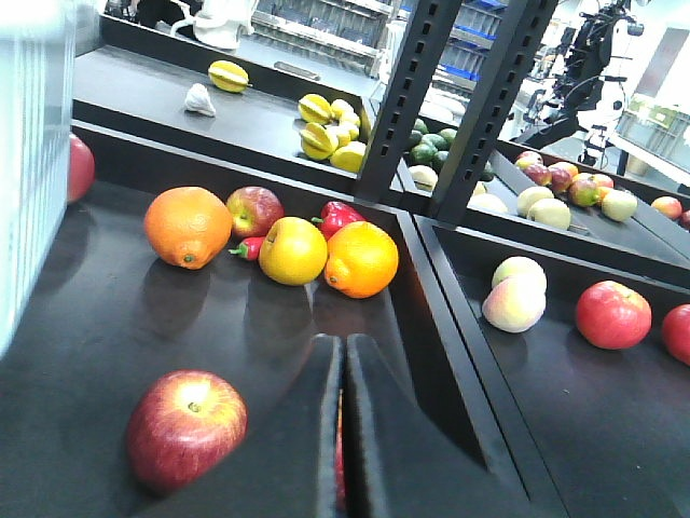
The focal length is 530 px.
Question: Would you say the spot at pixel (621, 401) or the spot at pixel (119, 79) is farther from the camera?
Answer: The spot at pixel (119, 79).

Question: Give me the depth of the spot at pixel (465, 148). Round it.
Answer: 79 cm.

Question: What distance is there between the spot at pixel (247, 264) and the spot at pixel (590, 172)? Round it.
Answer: 133 cm.

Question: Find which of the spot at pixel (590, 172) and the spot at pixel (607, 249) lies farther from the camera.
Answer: The spot at pixel (590, 172).

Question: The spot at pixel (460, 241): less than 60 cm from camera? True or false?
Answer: False.

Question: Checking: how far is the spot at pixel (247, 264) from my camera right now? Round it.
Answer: 68 cm.

